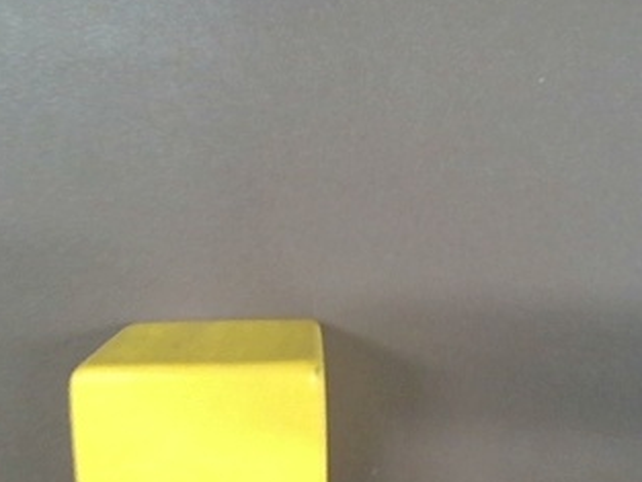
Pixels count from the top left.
- Estimate the camera's range to pixel (x=630, y=226).
- Somewhere near 0.19 m.
- is pixel (x=534, y=3) closer than 0.4 m to the camera
Write 1 for yes and 0 for no.
- 1
- Say the depth of pixel (x=132, y=261).
- 0.20 m from the camera.
